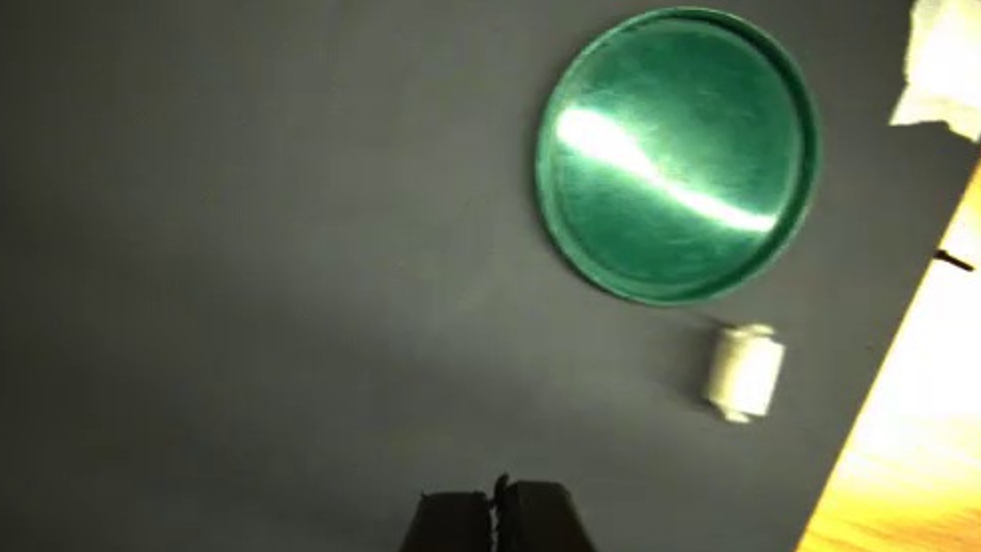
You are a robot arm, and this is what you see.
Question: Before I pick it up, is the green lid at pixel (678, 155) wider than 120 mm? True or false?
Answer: False

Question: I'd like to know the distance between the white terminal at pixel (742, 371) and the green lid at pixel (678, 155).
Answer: 60 mm

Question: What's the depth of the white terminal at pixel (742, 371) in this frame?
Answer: 326 mm

